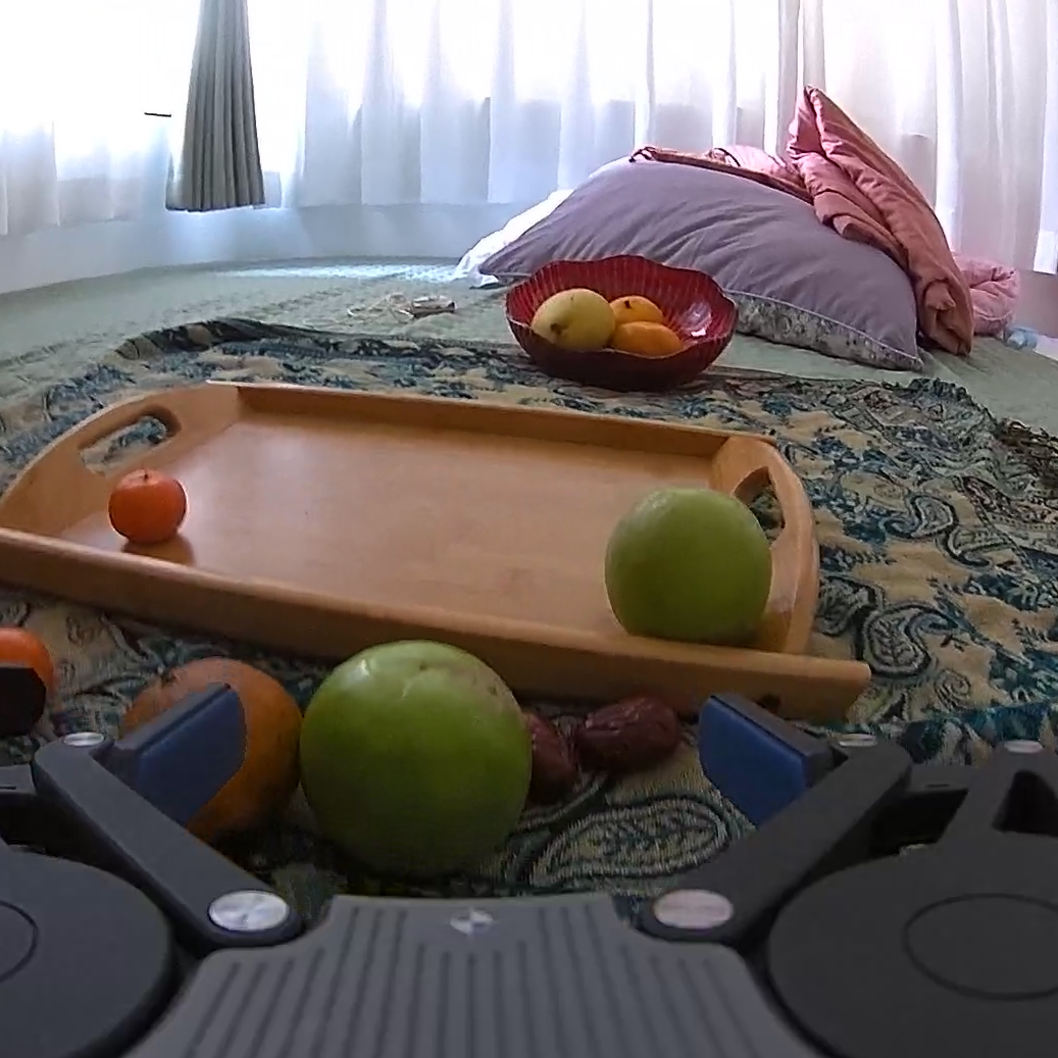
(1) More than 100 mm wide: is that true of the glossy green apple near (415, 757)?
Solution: no
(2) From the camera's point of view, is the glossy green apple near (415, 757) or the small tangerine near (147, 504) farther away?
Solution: small tangerine
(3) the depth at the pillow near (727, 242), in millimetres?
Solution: 985
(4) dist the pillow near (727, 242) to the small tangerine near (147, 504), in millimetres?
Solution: 918
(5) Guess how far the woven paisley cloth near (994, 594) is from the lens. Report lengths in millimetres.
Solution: 301
